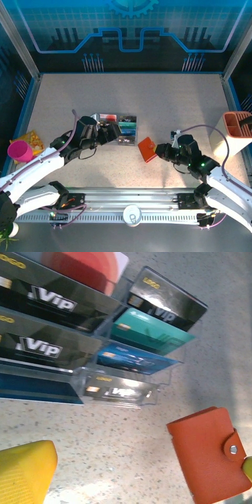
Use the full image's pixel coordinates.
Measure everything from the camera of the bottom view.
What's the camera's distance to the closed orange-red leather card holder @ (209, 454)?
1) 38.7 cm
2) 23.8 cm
2
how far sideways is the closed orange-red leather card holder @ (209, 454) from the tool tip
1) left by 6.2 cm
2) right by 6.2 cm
2
